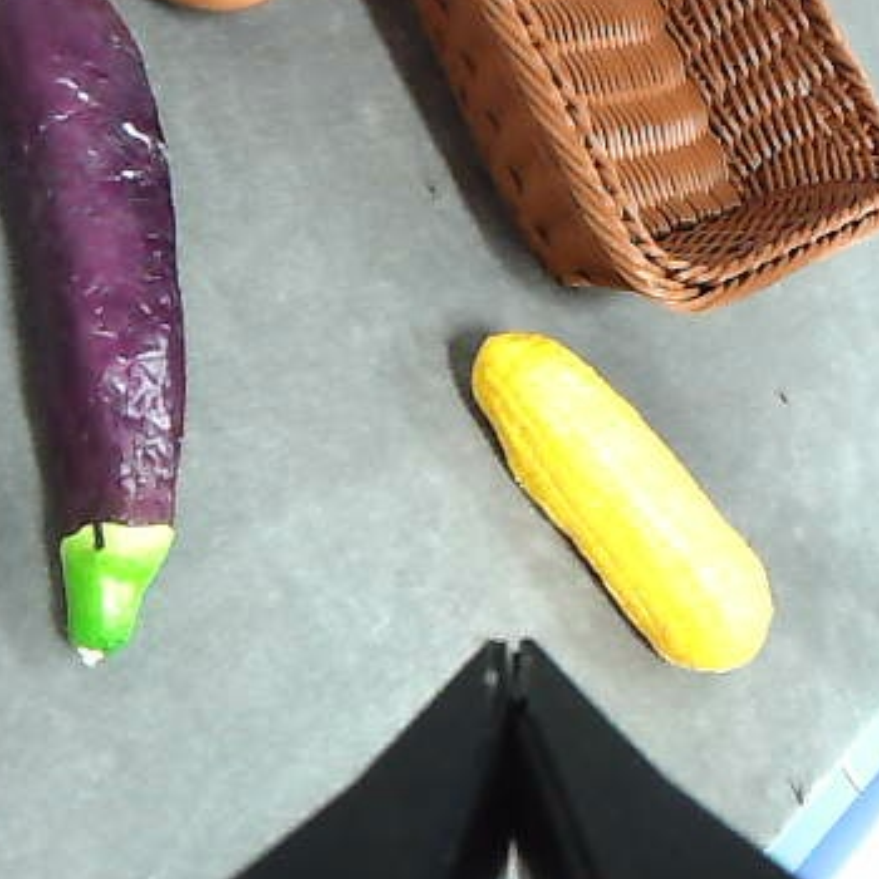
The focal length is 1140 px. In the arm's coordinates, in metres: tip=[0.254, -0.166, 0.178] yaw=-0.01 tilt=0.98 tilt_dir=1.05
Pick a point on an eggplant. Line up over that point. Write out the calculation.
Eggplant: pixel (79, 144)
Going straight down, the gripper lands at: (72, 839)
Offset right in the image: about -0.036 m
Offset up in the image: about 0.147 m
Image right, in the arm's axes = (cos(yaw), sin(yaw)) = (cos(-0.01), sin(-0.01)) = (1.000, -0.010)
Image up, in the arm's axes = (-sin(yaw), cos(yaw)) = (0.010, 1.000)
Move = offset right * image right + offset up * image up = -0.036 * (1.000, -0.010) + 0.147 * (0.010, 1.000) = (-0.035, 0.147) m
Target = tip + move = (0.254, -0.166) + (-0.035, 0.147) = (0.219, -0.019) m
Length of the move = sqrt((-0.035)^2 + 0.147^2) = 0.151 m
Lined up already (within 0.02 m)? 0.151 >= 0.02, so no
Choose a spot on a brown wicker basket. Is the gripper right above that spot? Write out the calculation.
Brown wicker basket: pixel (666, 96)
Going straight down, the gripper lands at: (72, 839)
Offset right in the image: about 0.192 m
Offset up in the image: about 0.309 m
Image right, in the arm's axes = (cos(yaw), sin(yaw)) = (cos(-0.01), sin(-0.01)) = (1.000, -0.010)
Image up, in the arm's axes = (-sin(yaw), cos(yaw)) = (0.010, 1.000)
Move = offset right * image right + offset up * image up = 0.192 * (1.000, -0.010) + 0.309 * (0.010, 1.000) = (0.195, 0.307) m
Target = tip + move = (0.254, -0.166) + (0.195, 0.307) = (0.449, 0.141) m
Length of the move = sqrt(0.195^2 + 0.307^2) = 0.364 m
Lined up (within 0.02 m)? 0.364 >= 0.02, so no
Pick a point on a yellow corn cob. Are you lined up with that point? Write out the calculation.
Yellow corn cob: pixel (586, 458)
Going straight down, the gripper lands at: (72, 839)
Offset right in the image: about 0.127 m
Offset up in the image: about 0.116 m
Image right, in the arm's axes = (cos(yaw), sin(yaw)) = (cos(-0.01), sin(-0.01)) = (1.000, -0.010)
Image up, in the arm's axes = (-sin(yaw), cos(yaw)) = (0.010, 1.000)
Move = offset right * image right + offset up * image up = 0.127 * (1.000, -0.010) + 0.116 * (0.010, 1.000) = (0.128, 0.115) m
Target = tip + move = (0.254, -0.166) + (0.128, 0.115) = (0.382, -0.051) m
Length of the move = sqrt(0.128^2 + 0.115^2) = 0.172 m
Lined up (within 0.02 m)? 0.172 >= 0.02, so no
